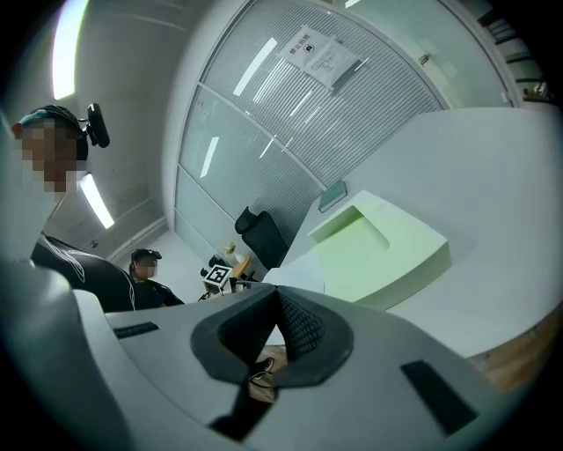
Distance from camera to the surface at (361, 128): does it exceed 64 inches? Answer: No
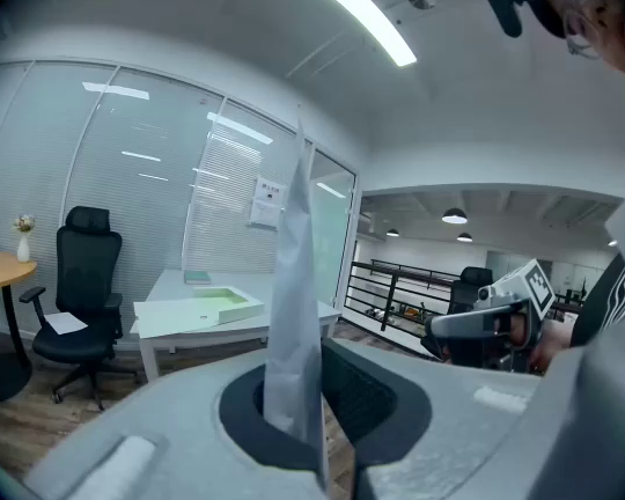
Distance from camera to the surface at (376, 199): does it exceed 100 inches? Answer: Yes
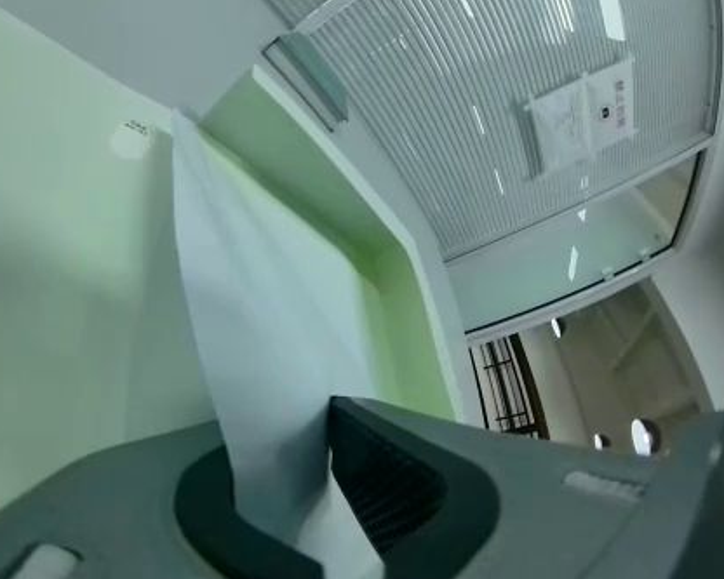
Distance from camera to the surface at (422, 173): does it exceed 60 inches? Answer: No
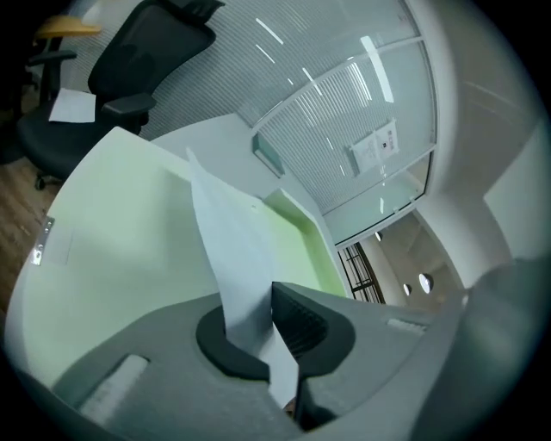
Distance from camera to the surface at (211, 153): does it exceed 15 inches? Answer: No
